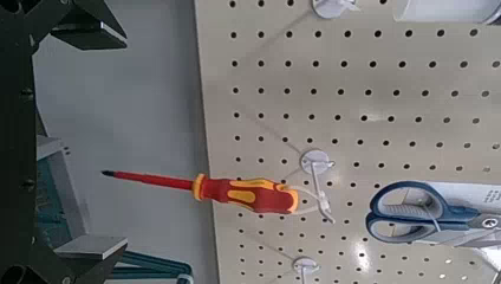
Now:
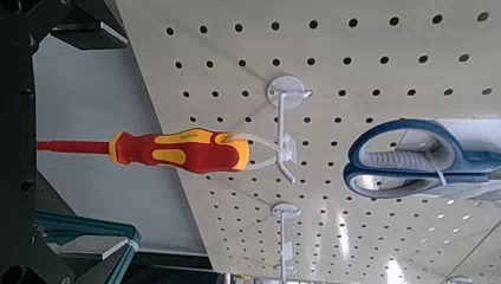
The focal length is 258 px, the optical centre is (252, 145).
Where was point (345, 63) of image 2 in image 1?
[359, 143]
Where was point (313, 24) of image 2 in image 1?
[337, 117]
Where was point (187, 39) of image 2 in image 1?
[248, 121]
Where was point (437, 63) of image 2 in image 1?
[422, 147]
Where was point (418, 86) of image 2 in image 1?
[411, 162]
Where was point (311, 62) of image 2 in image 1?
[334, 141]
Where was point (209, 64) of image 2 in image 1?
[260, 138]
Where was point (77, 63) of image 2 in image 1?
[151, 131]
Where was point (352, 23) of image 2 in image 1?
[363, 118]
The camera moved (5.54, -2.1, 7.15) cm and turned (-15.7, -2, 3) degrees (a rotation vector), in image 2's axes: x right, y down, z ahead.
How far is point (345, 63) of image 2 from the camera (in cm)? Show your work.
Match in image 1: (359, 143)
Lens distortion: small
Without the rotation = (359, 143) rotated by (15.7, 2, -3) degrees = (373, 63)
Disparity in x = 373 - 345 = 28 px
Pixels from centre = 373 - 252 = 121 px
Depth = (focal length * move right - pixels from centre * move ahead) / disparity = (258 * 5.54 - 121 * 7.15) / 28 = (1429.32 - 865.15) / 28 = 564.17 / 28 = 20.1 cm
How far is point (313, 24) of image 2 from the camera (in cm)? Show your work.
Match in image 1: (337, 117)
Lens distortion: small
Without the rotation = (337, 117) rotated by (15.7, 2, -3) degrees = (350, 35)
Disparity in x = 350 - 313 = 37 px
Pixels from centre = 350 - 252 = 98 px
Depth = (focal length * move right - pixels from centre * move ahead) / disparity = (258 * 5.54 - 98 * 7.15) / 37 = (1429.32 - 700.7) / 37 = 728.62 / 37 = 19.7 cm
